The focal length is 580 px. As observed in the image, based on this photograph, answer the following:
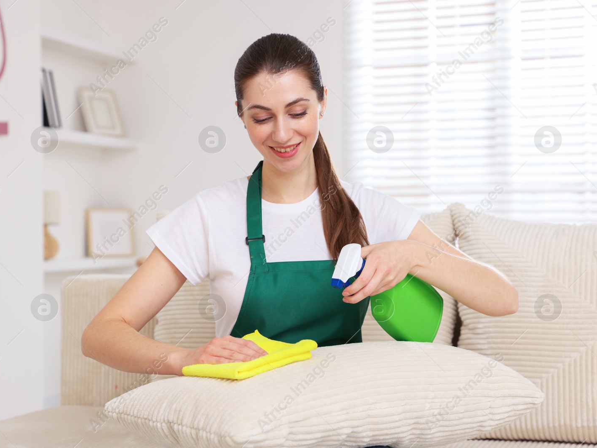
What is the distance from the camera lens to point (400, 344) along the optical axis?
0.96 m

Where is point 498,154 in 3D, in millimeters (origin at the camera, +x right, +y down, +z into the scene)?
(1023, -354, 2970)

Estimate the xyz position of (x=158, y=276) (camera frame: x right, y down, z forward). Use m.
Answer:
(-0.28, 0.11, 1.18)

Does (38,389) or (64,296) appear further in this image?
(38,389)

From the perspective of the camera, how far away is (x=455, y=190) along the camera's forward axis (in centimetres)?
302

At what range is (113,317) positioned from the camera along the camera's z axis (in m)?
1.10

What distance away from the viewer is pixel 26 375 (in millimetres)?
2483

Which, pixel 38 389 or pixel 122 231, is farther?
pixel 122 231

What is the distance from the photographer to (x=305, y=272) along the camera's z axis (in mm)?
1196

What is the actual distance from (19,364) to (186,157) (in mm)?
1426

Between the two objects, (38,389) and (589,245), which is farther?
(38,389)

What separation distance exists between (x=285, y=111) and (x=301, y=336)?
0.46 m

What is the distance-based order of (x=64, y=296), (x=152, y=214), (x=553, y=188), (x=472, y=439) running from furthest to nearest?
1. (x=152, y=214)
2. (x=553, y=188)
3. (x=64, y=296)
4. (x=472, y=439)

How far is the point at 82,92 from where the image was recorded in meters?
3.30

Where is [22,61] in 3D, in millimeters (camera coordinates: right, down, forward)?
(-1200, -708, 2521)

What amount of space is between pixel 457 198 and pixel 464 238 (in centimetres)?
168

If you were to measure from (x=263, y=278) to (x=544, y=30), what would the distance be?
7.96 feet

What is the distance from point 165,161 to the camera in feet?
11.2

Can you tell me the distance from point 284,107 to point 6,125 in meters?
1.72

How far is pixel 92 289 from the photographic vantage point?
151 centimetres

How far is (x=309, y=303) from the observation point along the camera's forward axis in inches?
46.4

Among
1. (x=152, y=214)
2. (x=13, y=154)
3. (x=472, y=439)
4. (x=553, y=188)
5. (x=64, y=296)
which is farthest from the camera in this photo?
(x=152, y=214)

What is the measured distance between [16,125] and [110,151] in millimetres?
1074
